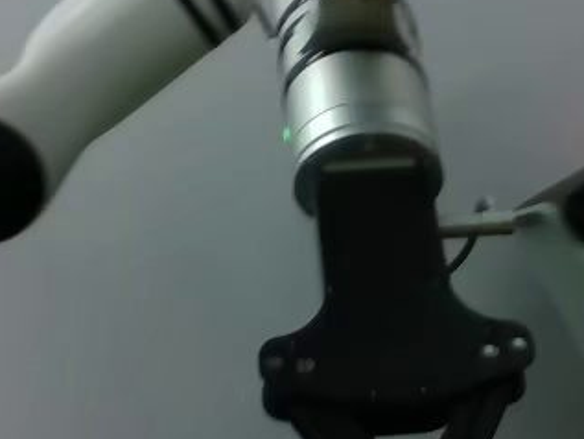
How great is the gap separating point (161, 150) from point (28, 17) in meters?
0.12

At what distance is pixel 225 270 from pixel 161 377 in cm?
8.9

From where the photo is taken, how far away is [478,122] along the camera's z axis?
786mm

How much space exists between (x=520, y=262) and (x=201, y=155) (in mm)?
239

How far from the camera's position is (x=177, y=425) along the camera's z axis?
0.79m

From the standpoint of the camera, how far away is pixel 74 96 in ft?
1.68

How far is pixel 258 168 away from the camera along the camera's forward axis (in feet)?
2.54

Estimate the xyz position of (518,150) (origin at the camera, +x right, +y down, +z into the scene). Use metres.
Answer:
(0.161, -0.049, 0.789)

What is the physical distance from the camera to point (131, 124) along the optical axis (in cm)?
77.2

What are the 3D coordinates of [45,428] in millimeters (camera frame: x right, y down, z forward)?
(-174, 149, 800)

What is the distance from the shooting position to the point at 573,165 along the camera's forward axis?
79.3cm

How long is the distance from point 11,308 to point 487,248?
0.34m

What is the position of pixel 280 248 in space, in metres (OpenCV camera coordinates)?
(-0.008, 0.020, 0.778)

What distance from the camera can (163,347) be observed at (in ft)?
2.58

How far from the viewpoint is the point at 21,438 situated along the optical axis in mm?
801

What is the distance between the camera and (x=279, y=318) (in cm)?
77.9

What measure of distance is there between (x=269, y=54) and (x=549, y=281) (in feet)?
0.83

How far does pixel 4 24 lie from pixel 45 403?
262mm
